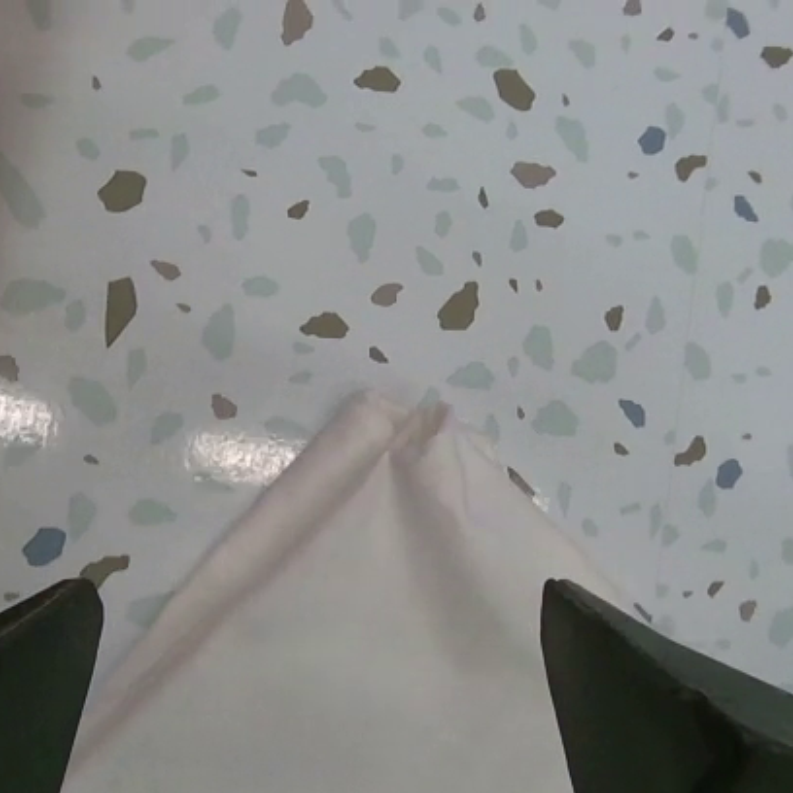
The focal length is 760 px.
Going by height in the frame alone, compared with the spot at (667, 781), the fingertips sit higher.
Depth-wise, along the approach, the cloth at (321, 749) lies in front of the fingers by 1.4 inches.
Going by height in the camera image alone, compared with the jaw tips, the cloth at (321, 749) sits lower.
